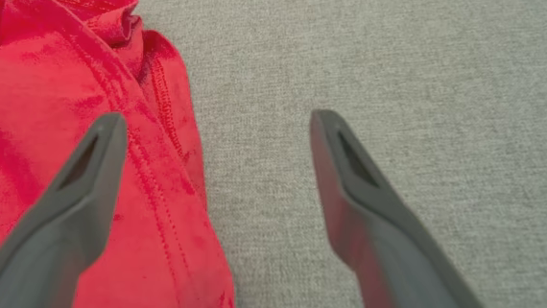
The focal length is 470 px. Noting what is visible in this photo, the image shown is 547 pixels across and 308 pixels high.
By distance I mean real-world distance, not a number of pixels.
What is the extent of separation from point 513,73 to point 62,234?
19.4cm

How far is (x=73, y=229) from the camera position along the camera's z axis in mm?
77

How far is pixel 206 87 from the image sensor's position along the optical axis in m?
0.220

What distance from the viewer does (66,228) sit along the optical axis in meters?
0.076

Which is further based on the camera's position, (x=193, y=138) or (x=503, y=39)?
(x=503, y=39)

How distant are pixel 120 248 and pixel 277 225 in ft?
0.183

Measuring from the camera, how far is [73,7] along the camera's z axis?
0.220 meters

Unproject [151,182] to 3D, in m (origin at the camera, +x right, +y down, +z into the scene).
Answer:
(-0.044, 0.011, 0.170)

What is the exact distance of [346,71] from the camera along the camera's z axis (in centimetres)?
21.7

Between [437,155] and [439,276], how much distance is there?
0.395 ft

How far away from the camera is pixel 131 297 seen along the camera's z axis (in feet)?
0.462

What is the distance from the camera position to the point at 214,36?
0.795 feet

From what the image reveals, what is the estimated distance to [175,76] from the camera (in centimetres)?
22.1

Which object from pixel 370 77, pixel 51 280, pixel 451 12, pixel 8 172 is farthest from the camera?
pixel 451 12

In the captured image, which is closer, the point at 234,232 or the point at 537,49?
the point at 234,232

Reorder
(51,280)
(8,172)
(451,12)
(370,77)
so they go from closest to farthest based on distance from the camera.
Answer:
(51,280) → (8,172) → (370,77) → (451,12)

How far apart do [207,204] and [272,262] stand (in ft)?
0.107

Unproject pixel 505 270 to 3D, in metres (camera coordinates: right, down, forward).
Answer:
(0.071, 0.035, 0.164)

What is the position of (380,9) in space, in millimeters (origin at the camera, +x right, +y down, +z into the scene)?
(54, -74, 243)

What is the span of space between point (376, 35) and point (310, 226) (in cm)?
10.5

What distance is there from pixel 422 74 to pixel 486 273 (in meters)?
0.087

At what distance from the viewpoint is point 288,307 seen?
16.3 centimetres

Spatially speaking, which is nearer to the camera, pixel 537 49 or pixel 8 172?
pixel 8 172
